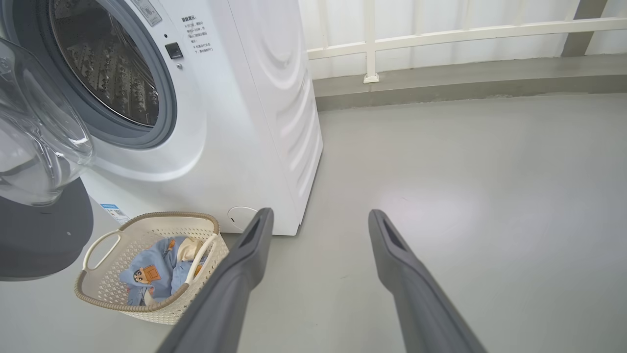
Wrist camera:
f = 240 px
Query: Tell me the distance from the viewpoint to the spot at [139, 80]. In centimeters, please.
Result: 59 cm
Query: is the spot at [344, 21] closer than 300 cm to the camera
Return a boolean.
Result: true
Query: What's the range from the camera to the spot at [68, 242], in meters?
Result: 0.39 m
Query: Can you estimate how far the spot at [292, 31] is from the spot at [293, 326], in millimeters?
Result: 639 mm
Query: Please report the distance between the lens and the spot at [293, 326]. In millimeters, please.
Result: 450 mm
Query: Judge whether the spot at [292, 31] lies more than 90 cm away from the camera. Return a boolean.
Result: false
